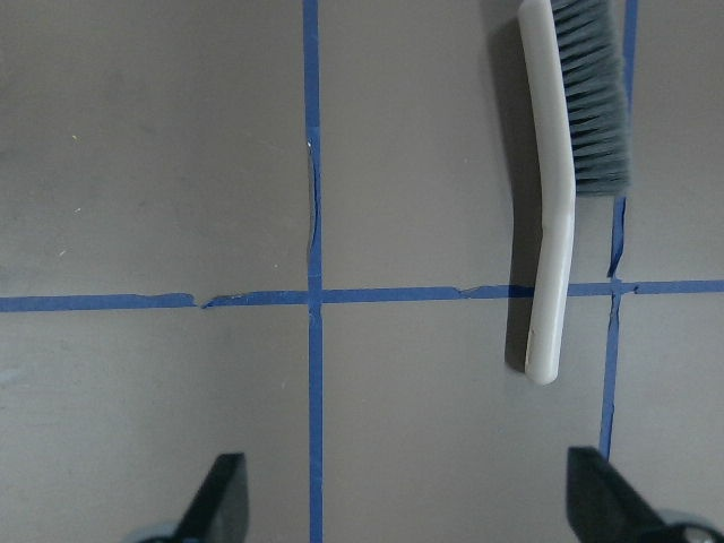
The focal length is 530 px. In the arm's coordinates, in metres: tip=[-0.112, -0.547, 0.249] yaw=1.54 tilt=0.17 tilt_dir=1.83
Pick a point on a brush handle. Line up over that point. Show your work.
Brush handle: pixel (549, 67)
Going straight down, the gripper lands at: (332, 333)
Error right in the image ≈ 0.152 m
Error up in the image ≈ 0.186 m
Image right, in the arm's axes = (cos(yaw), sin(yaw)) = (cos(1.54), sin(1.54)) = (0.031, 1.000)
Image up, in the arm's axes = (-sin(yaw), cos(yaw)) = (-1.000, 0.031)
Move = error right × image right + error up × image up = 0.152 × (0.031, 1.000) + 0.186 × (-1.000, 0.031) = (-0.181, 0.158) m
Goal = tip + move = (-0.112, -0.547) + (-0.181, 0.158) = (-0.293, -0.389) m
Distance to move = √((-0.181)² + 0.158²) = 0.240 m
Already lined up (within 0.02 m)? 0.240 ≥ 0.02, so no
